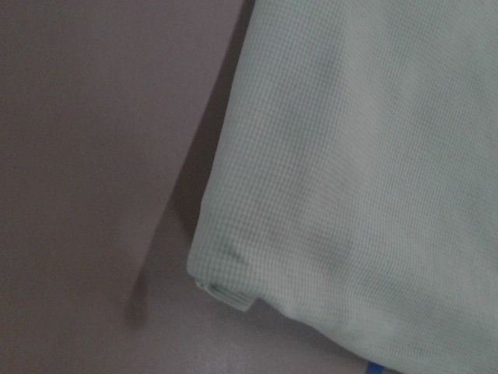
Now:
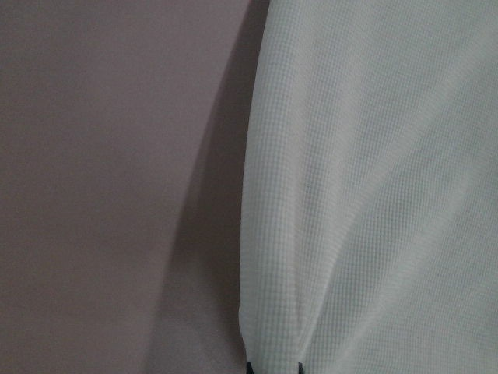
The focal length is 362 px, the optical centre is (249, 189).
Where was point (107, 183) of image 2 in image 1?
[128, 77]
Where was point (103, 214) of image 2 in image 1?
[124, 110]
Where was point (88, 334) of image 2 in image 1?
[107, 233]
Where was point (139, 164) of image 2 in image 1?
[162, 60]
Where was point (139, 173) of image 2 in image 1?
[162, 69]
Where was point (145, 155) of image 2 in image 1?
[168, 50]
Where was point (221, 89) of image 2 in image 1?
out of view
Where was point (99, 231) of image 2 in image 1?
[119, 126]
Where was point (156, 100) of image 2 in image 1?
out of view
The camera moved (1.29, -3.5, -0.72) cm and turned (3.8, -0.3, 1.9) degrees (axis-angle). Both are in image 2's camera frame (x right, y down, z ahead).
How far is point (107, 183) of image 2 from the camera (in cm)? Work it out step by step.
In image 1: (128, 77)
Lens distortion: small
Without the rotation = (128, 77) rotated by (-3.8, 0.3, -1.9) degrees = (129, 107)
Disparity in y = 107 − 183 = -76 px
Pixels from centre = 107 − 189 = -82 px
Depth = (focal length × move down − pixels from centre × move ahead) ÷ disparity = (362 × (-3.5) − (-82) × (-0.72)) ÷ (-76) = (-1267 − 59.04) ÷ (-76) = -1326.04 ÷ (-76) = 17.4 cm
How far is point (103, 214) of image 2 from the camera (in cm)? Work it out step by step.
In image 1: (124, 110)
Lens distortion: small
Without the rotation = (124, 110) rotated by (-3.8, 0.3, -1.9) degrees = (125, 139)
Disparity in y = 139 − 214 = -75 px
Pixels from centre = 139 − 189 = -50 px
Depth = (focal length × move down − pixels from centre × move ahead) ÷ disparity = (362 × (-3.5) − (-50) × (-0.72)) ÷ (-75) = (-1267 − 36) ÷ (-75) = -1303 ÷ (-75) = 17.4 cm
